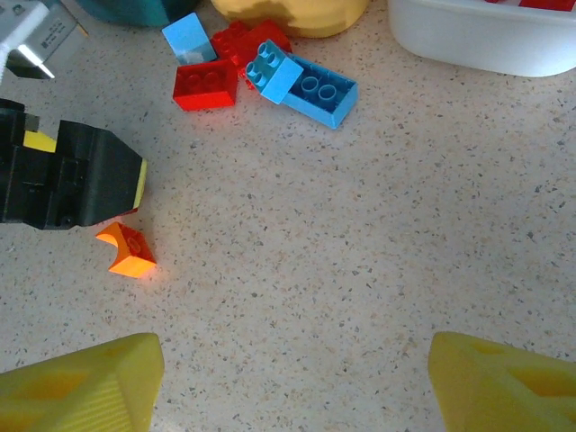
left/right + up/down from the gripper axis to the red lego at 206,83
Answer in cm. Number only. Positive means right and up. -7.0, 4.5
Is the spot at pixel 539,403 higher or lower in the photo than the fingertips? lower
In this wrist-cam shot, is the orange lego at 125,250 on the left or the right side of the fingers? left
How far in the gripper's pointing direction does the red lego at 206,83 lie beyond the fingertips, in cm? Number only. 23.6
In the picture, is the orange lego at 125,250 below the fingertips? no
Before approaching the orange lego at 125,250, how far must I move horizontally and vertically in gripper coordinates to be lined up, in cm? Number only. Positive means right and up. -12.0, -5.9
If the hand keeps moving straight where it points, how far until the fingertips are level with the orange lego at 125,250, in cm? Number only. 14.8
